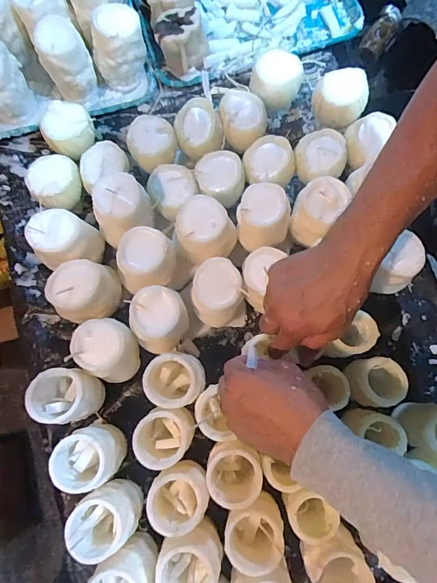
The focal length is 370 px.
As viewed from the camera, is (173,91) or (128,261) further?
(173,91)

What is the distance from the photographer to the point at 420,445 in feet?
1.365

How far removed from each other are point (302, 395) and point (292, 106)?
0.464 m

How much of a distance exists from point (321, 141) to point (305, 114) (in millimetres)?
105

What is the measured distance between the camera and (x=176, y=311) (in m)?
0.439

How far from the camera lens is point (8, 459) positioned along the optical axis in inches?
46.52

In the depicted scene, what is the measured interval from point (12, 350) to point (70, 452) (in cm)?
75.8

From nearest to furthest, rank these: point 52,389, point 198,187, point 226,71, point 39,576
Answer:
point 52,389 → point 198,187 → point 226,71 → point 39,576

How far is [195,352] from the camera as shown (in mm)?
522

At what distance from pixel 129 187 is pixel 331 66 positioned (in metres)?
0.399

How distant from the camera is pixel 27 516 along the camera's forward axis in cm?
116.4

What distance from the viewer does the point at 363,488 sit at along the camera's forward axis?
0.900ft

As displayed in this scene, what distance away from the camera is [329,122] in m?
0.542

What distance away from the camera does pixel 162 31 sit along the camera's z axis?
531mm

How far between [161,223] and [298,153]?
216 millimetres

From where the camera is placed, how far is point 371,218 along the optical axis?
0.335 metres

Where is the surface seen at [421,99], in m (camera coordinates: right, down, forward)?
(0.174, -0.165, 0.320)

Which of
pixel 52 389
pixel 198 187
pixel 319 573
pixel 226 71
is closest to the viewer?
pixel 319 573

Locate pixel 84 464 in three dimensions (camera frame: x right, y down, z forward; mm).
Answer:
(-151, 194, 420)

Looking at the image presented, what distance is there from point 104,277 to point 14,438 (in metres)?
1.038

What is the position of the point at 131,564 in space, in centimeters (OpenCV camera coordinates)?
(-9.3, 29.1, 39.7)

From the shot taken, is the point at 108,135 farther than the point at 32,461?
No

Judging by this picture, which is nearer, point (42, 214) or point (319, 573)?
point (319, 573)
